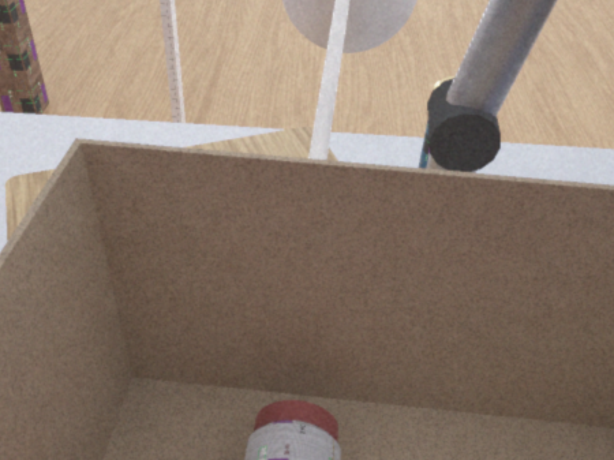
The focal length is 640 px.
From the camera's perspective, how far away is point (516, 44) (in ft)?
1.534

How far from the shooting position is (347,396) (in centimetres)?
48.6

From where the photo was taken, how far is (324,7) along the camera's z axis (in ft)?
2.084

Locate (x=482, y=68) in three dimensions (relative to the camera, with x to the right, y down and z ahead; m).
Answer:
(0.134, -0.123, 0.485)

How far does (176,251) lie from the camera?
400mm

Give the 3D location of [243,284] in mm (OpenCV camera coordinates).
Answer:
(-41, 35, 414)

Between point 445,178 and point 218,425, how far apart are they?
0.252 meters

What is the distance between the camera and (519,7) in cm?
45.1

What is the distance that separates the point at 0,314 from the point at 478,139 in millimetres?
375

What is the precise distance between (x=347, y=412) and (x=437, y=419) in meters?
0.067

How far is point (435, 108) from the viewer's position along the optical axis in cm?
53.1

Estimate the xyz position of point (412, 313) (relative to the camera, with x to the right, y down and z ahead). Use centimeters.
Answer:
(6.9, 5.4, 41.8)

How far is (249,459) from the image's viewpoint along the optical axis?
1.310 feet

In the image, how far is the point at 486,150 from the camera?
1.702ft

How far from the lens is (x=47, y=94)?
2548mm
